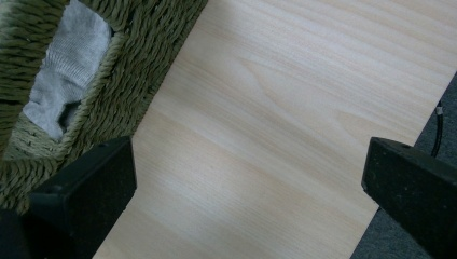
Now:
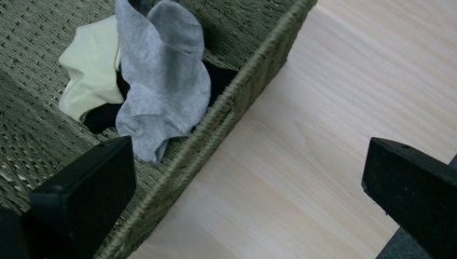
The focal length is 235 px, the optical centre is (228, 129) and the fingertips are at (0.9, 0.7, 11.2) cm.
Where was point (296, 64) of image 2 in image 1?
out of view
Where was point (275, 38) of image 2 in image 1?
out of view
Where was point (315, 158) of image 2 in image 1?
[271, 99]
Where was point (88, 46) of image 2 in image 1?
out of view
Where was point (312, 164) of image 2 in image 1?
[268, 108]
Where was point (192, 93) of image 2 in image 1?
[92, 38]
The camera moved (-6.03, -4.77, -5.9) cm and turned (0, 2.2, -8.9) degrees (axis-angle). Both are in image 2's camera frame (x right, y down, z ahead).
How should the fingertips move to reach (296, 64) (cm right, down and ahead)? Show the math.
In image 1: out of view, so can't triangulate
Depth ≈ 25.0 cm
Right of the camera ≈ 7.4 cm
Down from the camera ≈ -7.0 cm
From the fingertips = (right, down, depth) - fingertips = (7.4, -7.0, 25.0) - (0.9, 0.7, 11.2) = (6.5, -7.7, 13.8) cm
Between the fingers? no
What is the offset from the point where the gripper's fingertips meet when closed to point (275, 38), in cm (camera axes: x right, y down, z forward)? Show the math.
In image 1: out of view, so can't triangulate
Depth ≈ 13.3 cm
Right of the camera = (x - centre x) * depth / focal length = (275 - 228) * 13.3 / 235 = 2.7 cm
Down from the camera = (y - centre y) * depth / focal length = (38 - 129) * 13.3 / 235 = -5.2 cm
From the fingertips = (right, down, depth) - fingertips = (2.7, -5.2, 13.3) - (0.9, 0.7, 11.2) = (1.8, -5.9, 2.1) cm
Between the fingers? no
